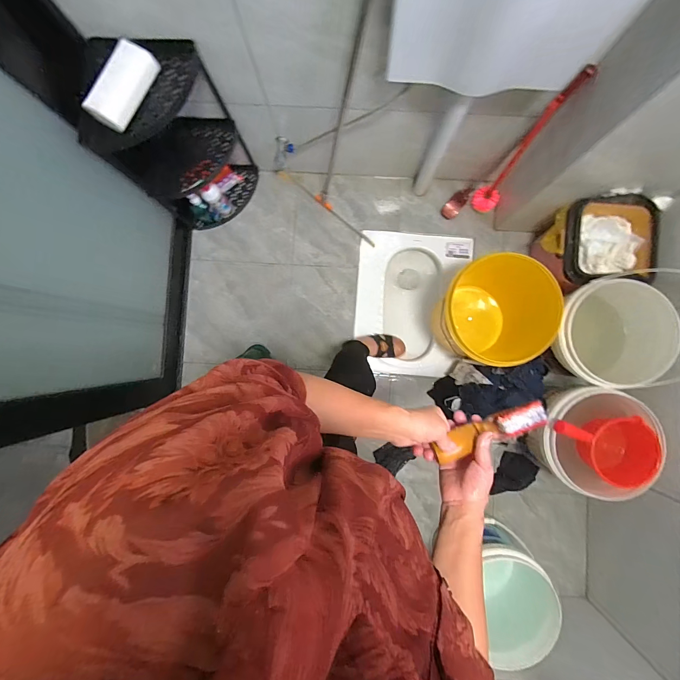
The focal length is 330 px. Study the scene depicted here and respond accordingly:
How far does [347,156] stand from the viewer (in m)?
1.152

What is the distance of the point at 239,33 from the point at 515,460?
1.464 m

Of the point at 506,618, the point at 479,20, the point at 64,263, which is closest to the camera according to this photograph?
the point at 479,20

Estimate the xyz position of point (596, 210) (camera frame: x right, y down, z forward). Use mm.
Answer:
(744, -375, 959)

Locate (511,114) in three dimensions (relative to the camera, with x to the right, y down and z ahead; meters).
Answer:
(0.507, -0.666, 0.975)

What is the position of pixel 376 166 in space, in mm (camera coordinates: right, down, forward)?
(129, -618, 1179)

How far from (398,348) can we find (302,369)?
0.373 meters

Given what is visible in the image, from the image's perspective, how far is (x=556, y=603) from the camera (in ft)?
2.902

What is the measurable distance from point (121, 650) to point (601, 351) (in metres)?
1.384

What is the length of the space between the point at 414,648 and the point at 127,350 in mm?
1109

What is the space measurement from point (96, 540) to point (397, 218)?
131.8 centimetres

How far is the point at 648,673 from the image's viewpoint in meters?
0.904

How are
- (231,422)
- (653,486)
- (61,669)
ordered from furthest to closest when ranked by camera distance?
(653,486) → (231,422) → (61,669)

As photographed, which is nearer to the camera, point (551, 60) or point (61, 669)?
point (61, 669)

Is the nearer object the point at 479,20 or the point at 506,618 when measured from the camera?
the point at 479,20

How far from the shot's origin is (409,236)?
1.284 meters

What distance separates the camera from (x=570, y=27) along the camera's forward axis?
2.003 feet

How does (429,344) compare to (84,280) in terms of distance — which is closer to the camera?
(84,280)

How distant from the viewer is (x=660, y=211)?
903 millimetres

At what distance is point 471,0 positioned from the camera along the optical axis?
594mm

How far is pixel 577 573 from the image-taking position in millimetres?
1157

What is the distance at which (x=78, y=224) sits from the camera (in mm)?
818

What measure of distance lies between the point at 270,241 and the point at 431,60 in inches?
30.56
